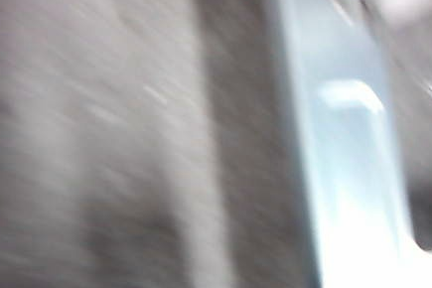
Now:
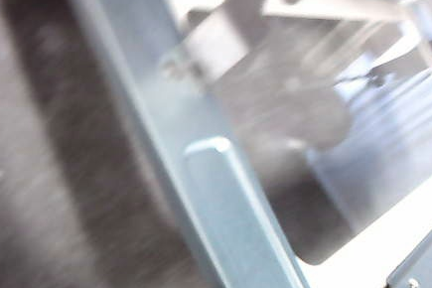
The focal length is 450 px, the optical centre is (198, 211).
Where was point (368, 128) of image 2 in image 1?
out of view
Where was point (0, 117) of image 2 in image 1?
[161, 30]
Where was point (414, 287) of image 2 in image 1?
out of view
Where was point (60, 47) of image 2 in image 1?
out of view
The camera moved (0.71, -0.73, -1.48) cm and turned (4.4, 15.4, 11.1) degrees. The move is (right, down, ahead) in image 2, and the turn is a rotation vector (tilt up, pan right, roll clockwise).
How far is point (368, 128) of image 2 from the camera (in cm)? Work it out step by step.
Same point in image 1: out of view, so can't triangulate
Estimated depth ≈ 28.6 cm
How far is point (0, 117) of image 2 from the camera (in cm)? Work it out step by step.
Same point in image 1: (161, 30)
Lens distortion: small
Without the rotation = (161, 30) rotated by (-4.4, -15.4, -11.1) degrees = (3, 81)
Disparity in y = 81 - 117 = -36 px
Pixels from centre = 81 - 211 = -130 px
Depth = (focal length · move down - pixels from centre · move ahead) / disparity = (450 · (-0.73) - (-130) · (-1.48)) / (-36) = (-328.5 - 192.4) / (-36) = -520.9 / (-36) = 14.5 cm
